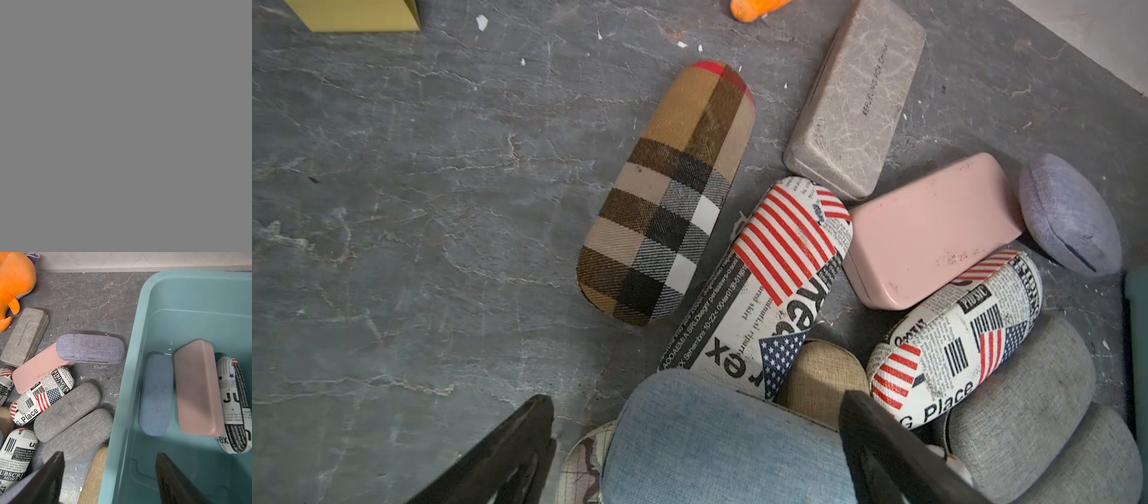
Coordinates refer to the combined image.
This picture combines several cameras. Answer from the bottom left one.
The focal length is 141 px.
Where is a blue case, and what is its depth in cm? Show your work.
Location: (156, 393)
Edge pixels: (152, 435), (163, 353)
Apparent span = √((163 − 152)² + (435 − 353)²) = 83 px
True span ≈ 16.1 cm
Distance from the camera = focal length × true span / apparent span = 141 × 16.1 / 83 = 27.4 cm
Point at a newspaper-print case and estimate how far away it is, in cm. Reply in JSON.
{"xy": [234, 404], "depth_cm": 22.9}
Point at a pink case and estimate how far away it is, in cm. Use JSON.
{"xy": [198, 387], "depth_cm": 24.2}
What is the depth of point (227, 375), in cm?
24.7
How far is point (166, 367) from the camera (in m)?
0.293
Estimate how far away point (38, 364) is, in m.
0.350
